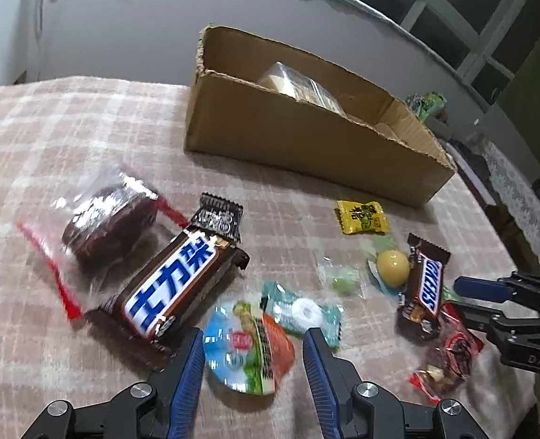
The scene depth at the surface at x=472, y=224 is 35.5 cm.
The z-distance from the camera to the surface at x=284, y=72 is 25.4 cm.
Of the surface at x=248, y=29 and the surface at x=239, y=304, the shallower in depth is the surface at x=239, y=304.
Looking at the surface at x=133, y=340 and the surface at x=439, y=101, the camera sits closer to the surface at x=133, y=340.
The distance of the surface at x=439, y=101 from the surface at x=284, y=72 is about 84.6 cm.
In camera coordinates, the surface at x=111, y=341 has a depth of 10.2 cm.
The straight-line distance between the surface at x=111, y=341 and the surface at x=133, y=340 is 1.8 cm.
The 3D distance between the surface at x=239, y=304 and the surface at x=472, y=224 comes to 39.5 cm.
